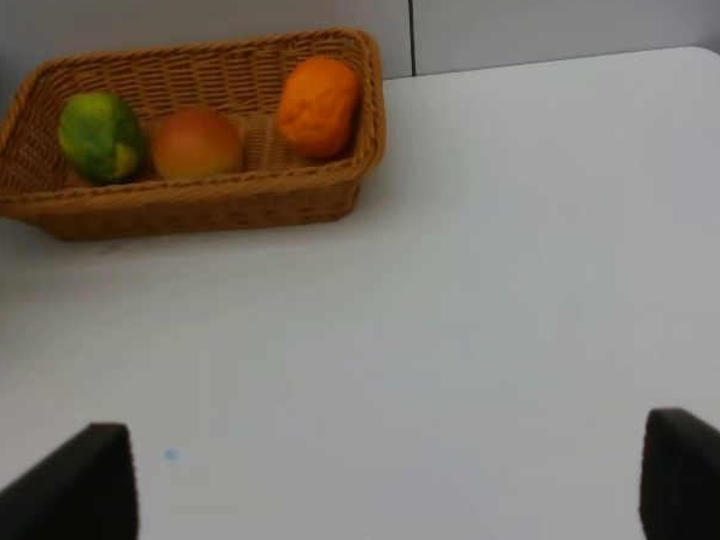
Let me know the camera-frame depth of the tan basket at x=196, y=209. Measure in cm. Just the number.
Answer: 51.9
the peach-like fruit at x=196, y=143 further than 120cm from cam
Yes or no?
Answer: no
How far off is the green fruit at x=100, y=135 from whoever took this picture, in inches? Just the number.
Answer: 21.0
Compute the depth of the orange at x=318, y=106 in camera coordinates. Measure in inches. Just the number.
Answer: 20.8
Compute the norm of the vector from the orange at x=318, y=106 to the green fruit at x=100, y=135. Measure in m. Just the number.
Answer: 0.160
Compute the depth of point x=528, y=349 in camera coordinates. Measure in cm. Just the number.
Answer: 45.1
